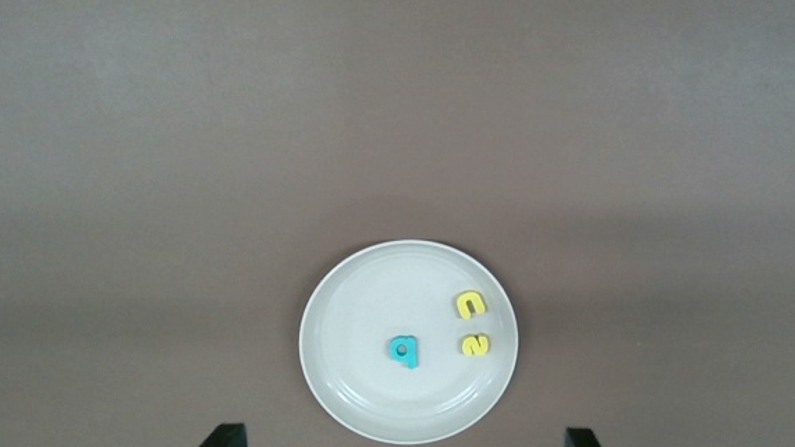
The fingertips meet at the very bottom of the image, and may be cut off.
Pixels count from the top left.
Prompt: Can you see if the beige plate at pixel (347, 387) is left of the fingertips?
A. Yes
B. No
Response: A

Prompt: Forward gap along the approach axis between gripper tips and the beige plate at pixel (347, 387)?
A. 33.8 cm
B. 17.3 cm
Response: A

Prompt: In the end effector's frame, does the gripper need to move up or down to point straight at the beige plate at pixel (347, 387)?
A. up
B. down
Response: B

